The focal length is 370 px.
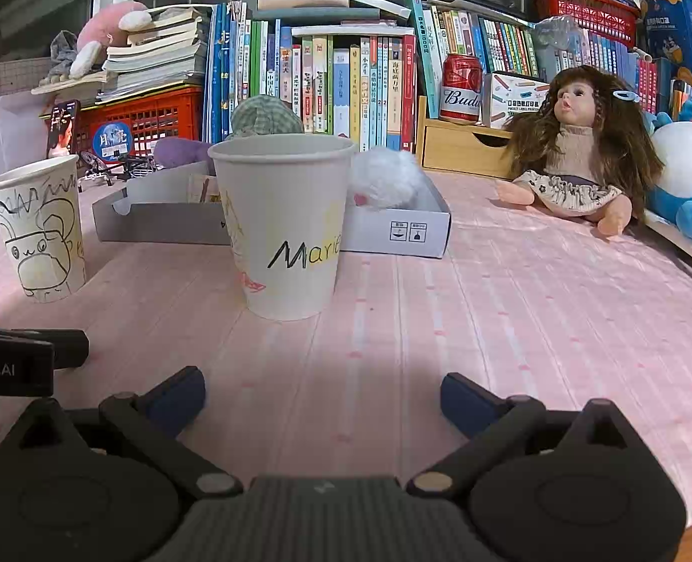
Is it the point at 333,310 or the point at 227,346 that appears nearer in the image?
the point at 227,346

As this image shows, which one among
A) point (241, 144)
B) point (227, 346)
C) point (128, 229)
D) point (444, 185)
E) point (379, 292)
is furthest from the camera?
point (444, 185)

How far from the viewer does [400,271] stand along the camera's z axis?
0.832 feet

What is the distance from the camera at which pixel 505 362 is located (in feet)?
0.572

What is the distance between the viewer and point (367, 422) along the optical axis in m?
0.139

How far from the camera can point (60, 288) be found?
0.198 metres

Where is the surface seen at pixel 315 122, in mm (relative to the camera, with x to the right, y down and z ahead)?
(-50, -273, 600)

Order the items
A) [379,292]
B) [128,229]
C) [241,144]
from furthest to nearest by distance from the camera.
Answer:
1. [128,229]
2. [379,292]
3. [241,144]

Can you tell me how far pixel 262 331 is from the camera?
188 mm

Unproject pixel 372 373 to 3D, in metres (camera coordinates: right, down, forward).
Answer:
(0.012, 0.042, 0.164)

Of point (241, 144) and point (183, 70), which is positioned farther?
point (183, 70)

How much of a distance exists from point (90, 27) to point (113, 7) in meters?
0.059

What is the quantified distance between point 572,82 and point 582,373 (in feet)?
1.393

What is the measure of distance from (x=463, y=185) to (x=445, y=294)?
1.061 feet

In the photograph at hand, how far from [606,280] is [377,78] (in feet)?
1.575

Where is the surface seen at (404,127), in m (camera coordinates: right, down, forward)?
(0.097, -0.251, 0.571)

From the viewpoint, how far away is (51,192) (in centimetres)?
17.1

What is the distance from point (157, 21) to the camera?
0.491 m

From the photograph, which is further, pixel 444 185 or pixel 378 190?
pixel 444 185

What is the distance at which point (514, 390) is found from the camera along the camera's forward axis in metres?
0.157

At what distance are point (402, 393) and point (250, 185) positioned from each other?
0.369ft

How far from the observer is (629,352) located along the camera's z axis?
0.179 metres

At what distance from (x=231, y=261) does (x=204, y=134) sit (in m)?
0.439
